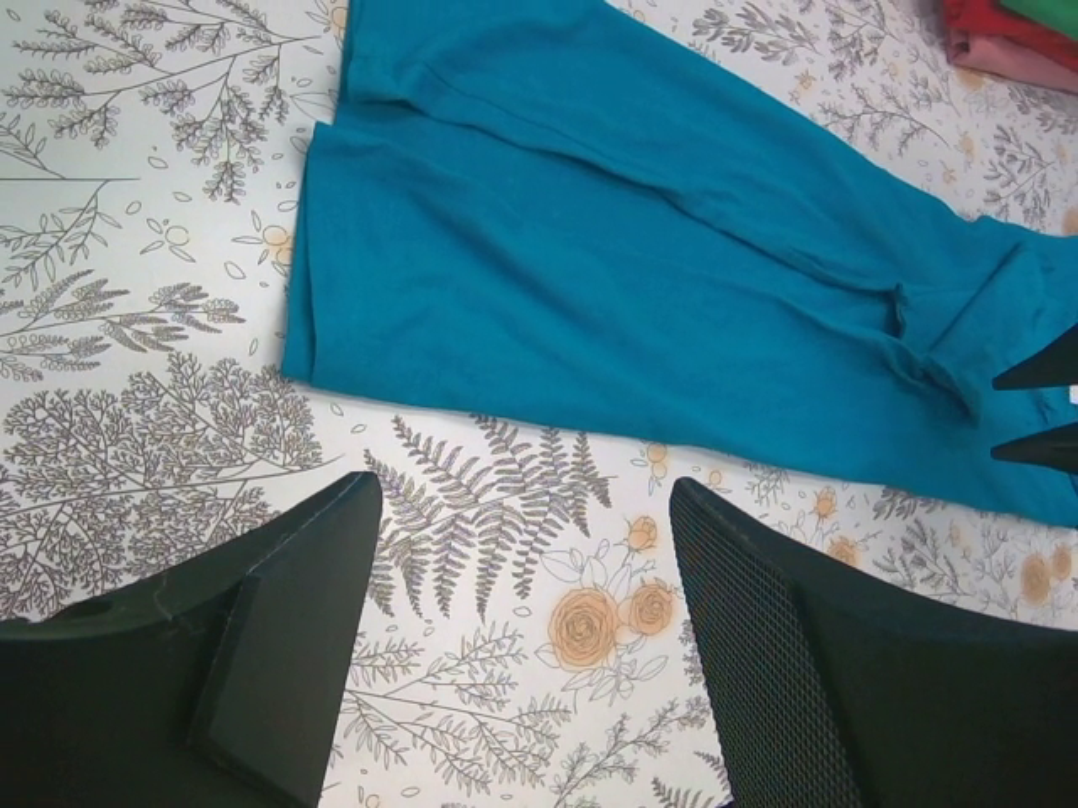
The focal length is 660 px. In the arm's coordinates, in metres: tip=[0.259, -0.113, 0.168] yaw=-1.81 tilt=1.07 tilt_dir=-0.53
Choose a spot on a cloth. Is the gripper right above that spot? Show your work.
Cloth: at (560, 214)
Where the gripper would land: (359, 487)
Gap right in the image ≈ 0.094 m
Gap up in the image ≈ 0.137 m
Image right, in the arm's axes = (cos(yaw), sin(yaw)) = (cos(-1.81), sin(-1.81)) = (-0.237, -0.972)
Image up, in the arm's axes = (-sin(yaw), cos(yaw)) = (0.972, -0.237)
Move = gap right * image right + gap up * image up = 0.094 * (-0.237, -0.972) + 0.137 * (0.972, -0.237) = (0.111, -0.124) m
Target = tip + move = (0.259, -0.113) + (0.111, -0.124) = (0.370, -0.237) m
Distance to move = sqrt(0.111^2 + (-0.124)^2) = 0.166 m
Lined up (within 0.02 m)? 0.166 >= 0.02, so no
